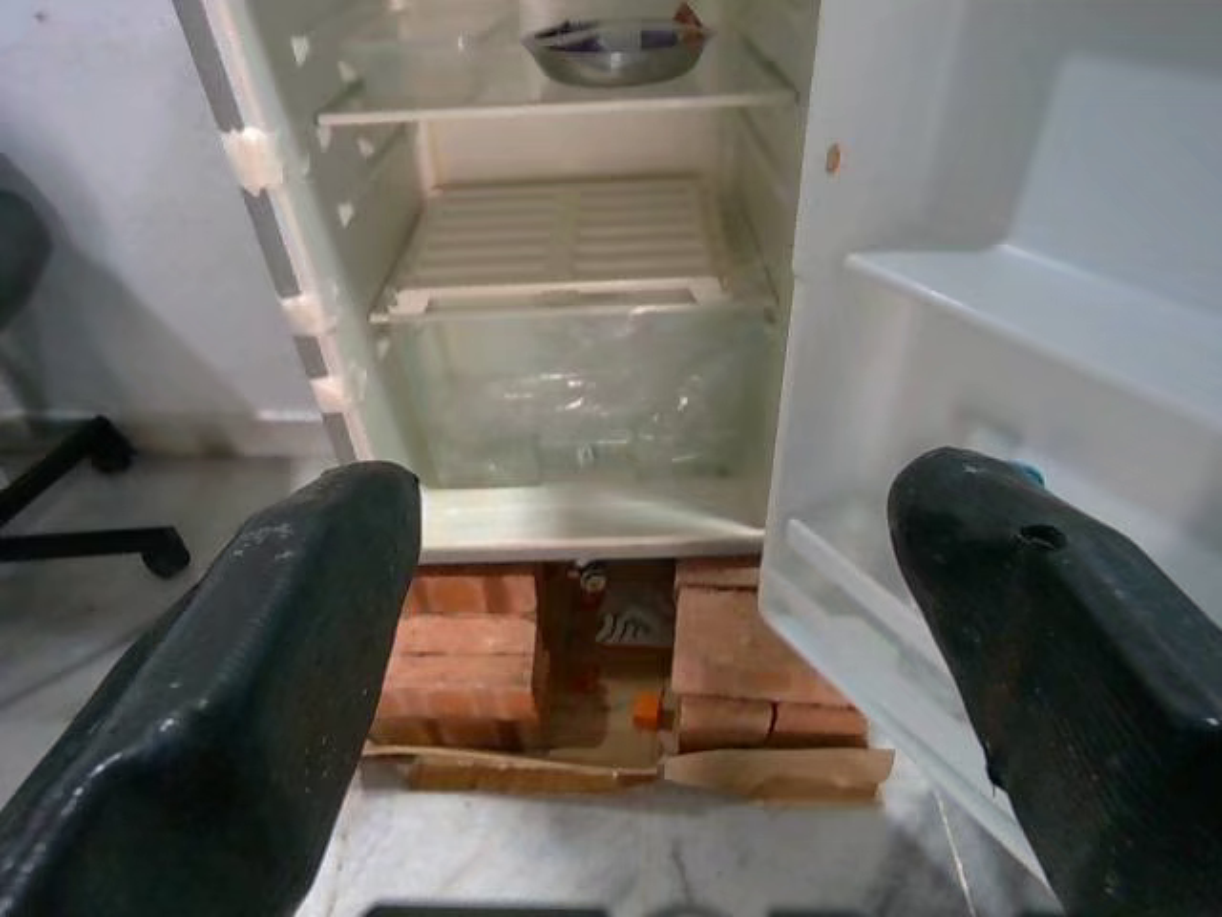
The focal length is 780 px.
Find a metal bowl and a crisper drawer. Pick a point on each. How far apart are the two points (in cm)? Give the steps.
Metal bowl: pixel (613, 52), depth ≈ 63.4 cm
Crisper drawer: pixel (531, 392), depth ≈ 81.0 cm
Difference in the image plane ≈ 27.7 cm
Depth difference = 81.0 − 63.4 = 17.6 cm
Total distance = √(difference in the image plane² + depth difference²) = √(27.7² + 17.6²) = 32.8 cm
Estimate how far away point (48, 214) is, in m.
1.076
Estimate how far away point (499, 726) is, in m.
0.866
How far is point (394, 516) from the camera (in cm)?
9.2
